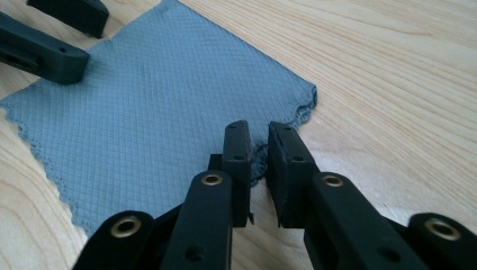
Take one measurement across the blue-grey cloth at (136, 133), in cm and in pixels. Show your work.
Physical size ≈ 12.2 cm
Endpoints: (56, 183), (264, 55)
Apparent size = sqrt((264 - 56)^2 + (183 - 55)^2) = 244 px
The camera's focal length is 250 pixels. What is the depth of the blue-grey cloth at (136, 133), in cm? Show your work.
Depth = focal length * physical size / apparent size = 250 * 12.2 / 244 = 12.5 cm
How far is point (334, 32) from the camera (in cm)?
15.3
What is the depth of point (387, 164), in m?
0.109
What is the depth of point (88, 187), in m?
0.107
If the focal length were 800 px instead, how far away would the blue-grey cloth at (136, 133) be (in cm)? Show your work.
Depth = focal length * physical size / apparent size = 800 * 12.2 / 244 = 40.0 cm
